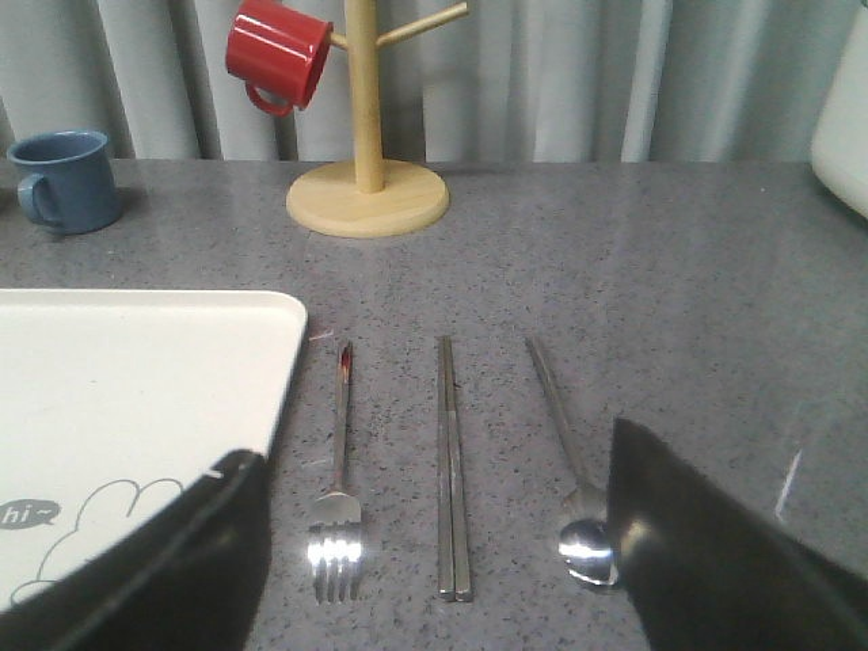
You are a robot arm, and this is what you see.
Query: In which direction, rightward or leftward from the camera, would a sideways sweep of the spoon near (586, 552) bring it into contact with the fork near (335, 511)?
Result: leftward
Query: Do you disagree or agree: the gripper isn't to the left of the fork near (335, 511) in the wrist camera image.
Result: agree
